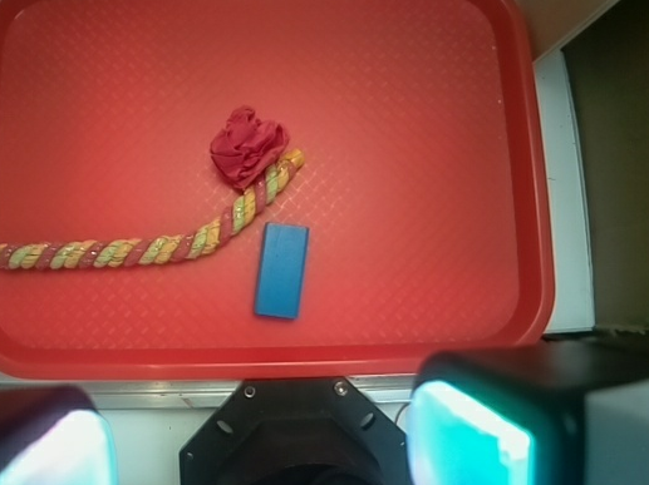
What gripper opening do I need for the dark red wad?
45 mm
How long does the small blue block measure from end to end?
60 mm
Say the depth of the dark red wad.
255 mm
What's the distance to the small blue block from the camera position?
269 mm
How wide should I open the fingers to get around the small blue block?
30 mm
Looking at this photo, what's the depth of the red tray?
287 mm
